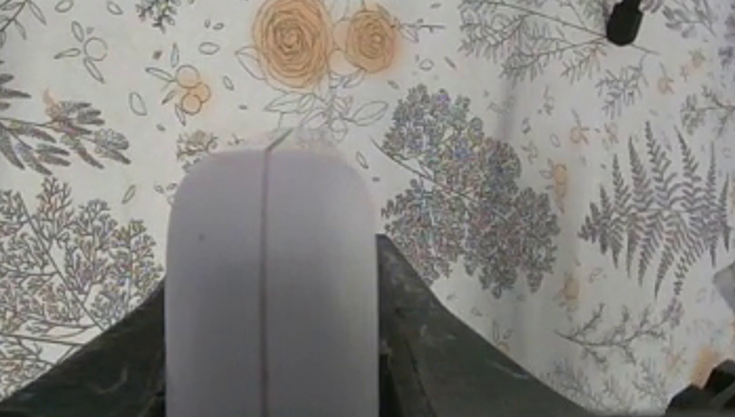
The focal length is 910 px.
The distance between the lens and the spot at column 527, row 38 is 449 millimetres.
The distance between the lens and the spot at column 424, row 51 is 403 millimetres.
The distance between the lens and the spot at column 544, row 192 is 462 millimetres.
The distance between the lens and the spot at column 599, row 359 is 497 millimetres.
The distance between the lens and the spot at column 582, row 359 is 487 millimetres.
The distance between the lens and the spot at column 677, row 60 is 539 millimetres.
